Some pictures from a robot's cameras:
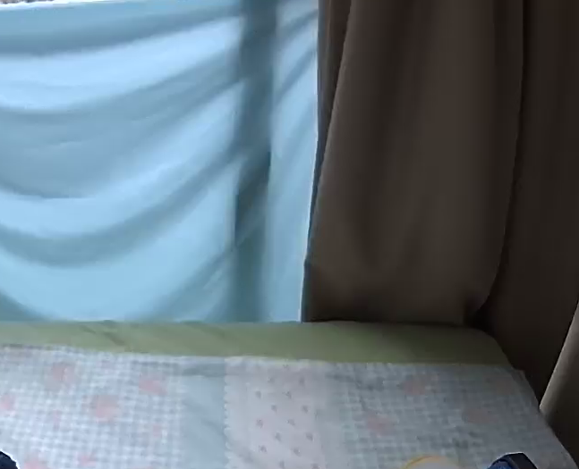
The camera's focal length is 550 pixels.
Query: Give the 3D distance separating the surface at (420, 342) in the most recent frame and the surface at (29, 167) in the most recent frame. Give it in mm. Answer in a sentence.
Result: The surface at (420, 342) in the most recent frame and the surface at (29, 167) in the most recent frame are 882 millimeters apart.
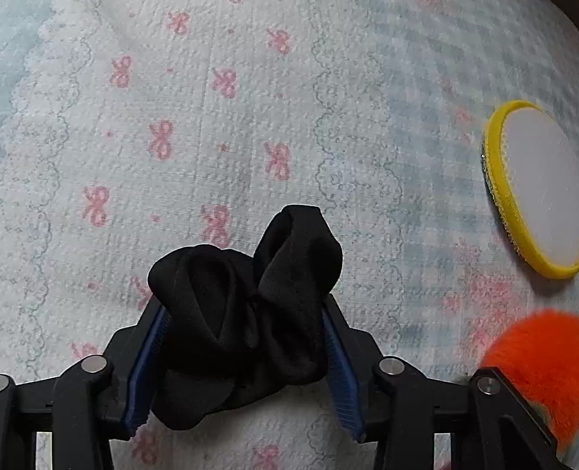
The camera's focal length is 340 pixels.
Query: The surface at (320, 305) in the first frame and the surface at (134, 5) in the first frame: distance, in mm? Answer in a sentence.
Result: The actual distance between the surface at (320, 305) in the first frame and the surface at (134, 5) in the first frame is close to 708 millimeters.
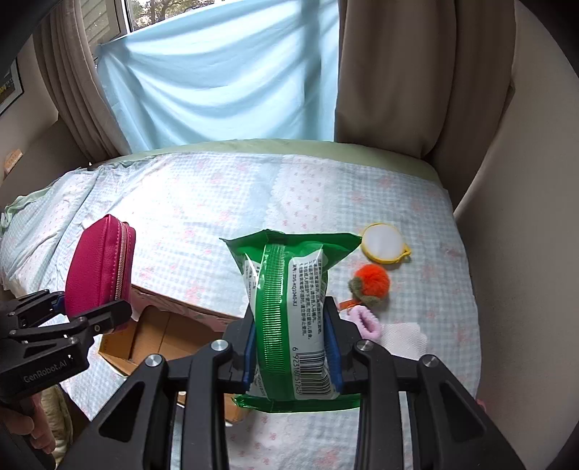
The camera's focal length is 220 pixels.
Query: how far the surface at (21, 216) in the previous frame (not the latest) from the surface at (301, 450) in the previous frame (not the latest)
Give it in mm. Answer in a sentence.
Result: As the crow flies, the surface at (21, 216) in the previous frame (not the latest) to the surface at (301, 450) in the previous frame (not the latest) is 146 millimeters.
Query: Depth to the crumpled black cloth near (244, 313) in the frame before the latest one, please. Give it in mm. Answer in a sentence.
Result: The crumpled black cloth near (244, 313) in the frame before the latest one appears at a camera distance of 102 millimeters.
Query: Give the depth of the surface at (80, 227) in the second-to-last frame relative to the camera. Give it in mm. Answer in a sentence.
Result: Measured from the camera, the surface at (80, 227) in the second-to-last frame is 111 millimeters away.
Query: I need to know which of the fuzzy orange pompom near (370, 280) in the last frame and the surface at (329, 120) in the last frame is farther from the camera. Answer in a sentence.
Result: Seen from the camera, of the fuzzy orange pompom near (370, 280) in the last frame and the surface at (329, 120) in the last frame the further one is the surface at (329, 120) in the last frame.
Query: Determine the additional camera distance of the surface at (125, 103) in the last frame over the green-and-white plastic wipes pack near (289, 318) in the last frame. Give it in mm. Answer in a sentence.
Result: The depth of the surface at (125, 103) in the last frame minus the depth of the green-and-white plastic wipes pack near (289, 318) in the last frame comes out to 706 millimeters.
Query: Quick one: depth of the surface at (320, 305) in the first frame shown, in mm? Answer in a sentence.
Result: Seen from the camera, the surface at (320, 305) in the first frame shown lies at a depth of 1095 millimeters.
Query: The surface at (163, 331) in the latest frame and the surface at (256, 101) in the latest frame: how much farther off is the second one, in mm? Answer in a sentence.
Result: With the surface at (163, 331) in the latest frame set to zero depth, the surface at (256, 101) in the latest frame sits at 414 millimeters.
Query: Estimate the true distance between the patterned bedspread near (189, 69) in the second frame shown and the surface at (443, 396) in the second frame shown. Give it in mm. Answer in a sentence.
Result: The patterned bedspread near (189, 69) in the second frame shown and the surface at (443, 396) in the second frame shown are 150 millimeters apart.
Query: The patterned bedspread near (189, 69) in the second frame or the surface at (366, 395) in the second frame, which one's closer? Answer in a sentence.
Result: Of the surface at (366, 395) in the second frame and the patterned bedspread near (189, 69) in the second frame, the one in front from the camera's view is the surface at (366, 395) in the second frame.
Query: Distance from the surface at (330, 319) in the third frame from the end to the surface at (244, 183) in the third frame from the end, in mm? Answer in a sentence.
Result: The straight-line distance between the surface at (244, 183) in the third frame from the end and the surface at (330, 319) in the third frame from the end is 338 millimeters.
